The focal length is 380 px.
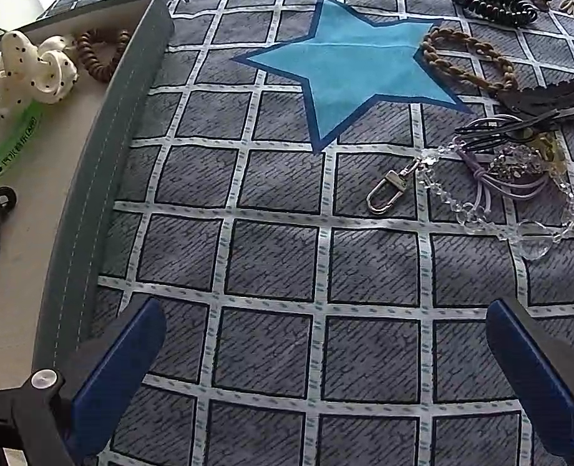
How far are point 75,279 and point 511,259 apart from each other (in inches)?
7.43

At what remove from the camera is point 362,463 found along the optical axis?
0.126m

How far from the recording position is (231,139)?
7.58 inches

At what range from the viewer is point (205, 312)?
0.157 meters

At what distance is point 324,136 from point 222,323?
0.101 meters

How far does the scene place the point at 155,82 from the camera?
218 mm

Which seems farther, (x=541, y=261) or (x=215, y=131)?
(x=215, y=131)

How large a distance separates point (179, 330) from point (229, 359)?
25mm

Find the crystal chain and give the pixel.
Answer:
(496, 191)

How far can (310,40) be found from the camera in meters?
0.219

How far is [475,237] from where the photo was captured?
0.155m

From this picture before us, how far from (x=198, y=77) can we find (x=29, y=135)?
121 mm

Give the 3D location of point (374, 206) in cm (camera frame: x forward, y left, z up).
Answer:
(16.9, -3.9, 1.2)

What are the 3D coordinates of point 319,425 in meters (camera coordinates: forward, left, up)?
(0.134, -0.011, -0.074)

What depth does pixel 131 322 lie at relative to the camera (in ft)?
0.315

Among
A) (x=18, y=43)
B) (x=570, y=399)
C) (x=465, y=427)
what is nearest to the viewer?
(x=570, y=399)

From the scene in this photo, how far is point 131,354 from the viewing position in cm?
9.2

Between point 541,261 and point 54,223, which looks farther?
point 54,223
